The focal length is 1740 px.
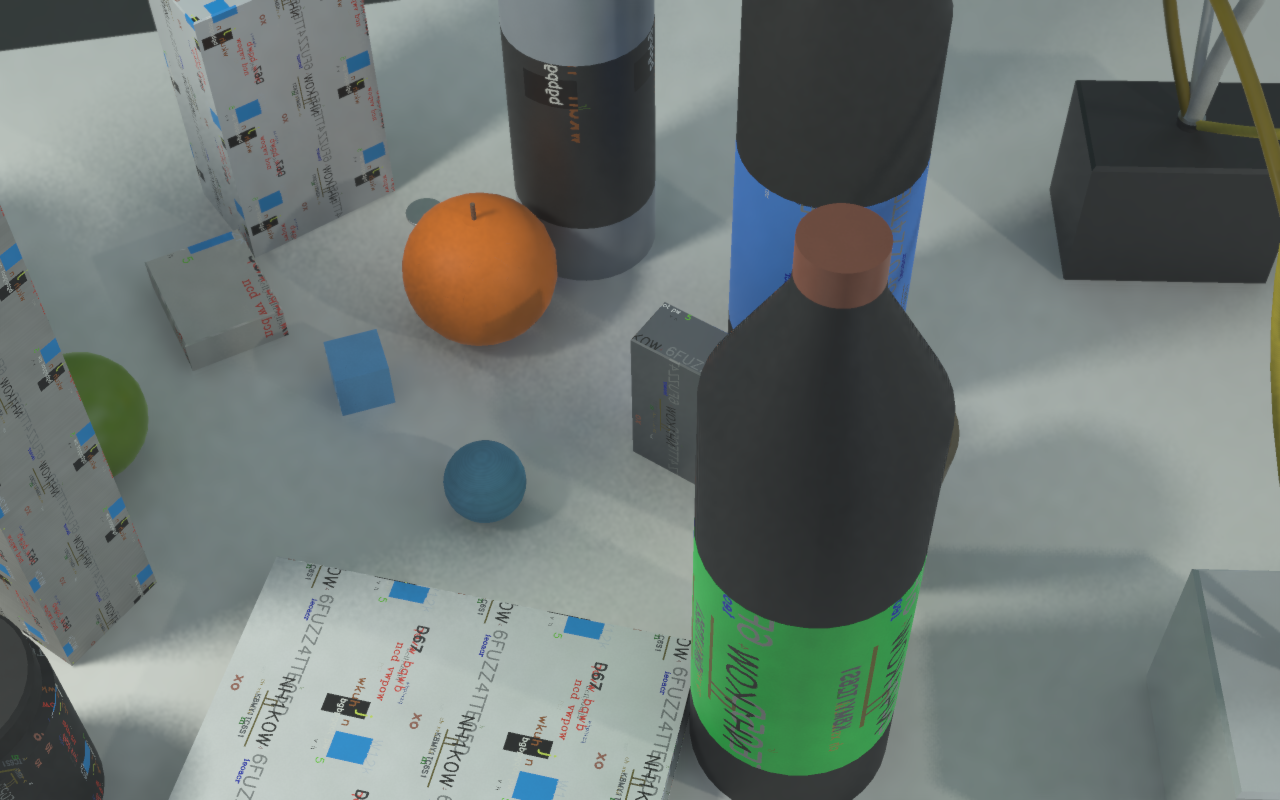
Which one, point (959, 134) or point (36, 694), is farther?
point (959, 134)

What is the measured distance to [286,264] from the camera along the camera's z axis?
0.958 metres

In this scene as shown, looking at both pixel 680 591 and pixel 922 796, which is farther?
pixel 680 591

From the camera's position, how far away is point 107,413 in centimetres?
82.8

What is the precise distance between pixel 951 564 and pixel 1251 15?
0.982ft

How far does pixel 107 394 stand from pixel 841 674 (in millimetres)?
387

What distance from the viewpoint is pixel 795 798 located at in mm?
735

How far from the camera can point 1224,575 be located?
28.17 inches

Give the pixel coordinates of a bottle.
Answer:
(812, 519)

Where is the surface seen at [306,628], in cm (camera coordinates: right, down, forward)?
(-15.0, 10.2, 78.2)

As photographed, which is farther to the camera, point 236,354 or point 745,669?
point 236,354

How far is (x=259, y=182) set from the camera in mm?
925

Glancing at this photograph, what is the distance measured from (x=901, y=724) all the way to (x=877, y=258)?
0.314 metres

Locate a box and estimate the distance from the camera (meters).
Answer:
[216,299], 0.914 meters

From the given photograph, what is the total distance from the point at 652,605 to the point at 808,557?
0.766 feet

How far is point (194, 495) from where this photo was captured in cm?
86.0

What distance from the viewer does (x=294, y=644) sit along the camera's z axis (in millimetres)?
777

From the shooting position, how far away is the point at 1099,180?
884 millimetres

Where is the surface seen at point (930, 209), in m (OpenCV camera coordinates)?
(0.163, -0.107, 0.979)
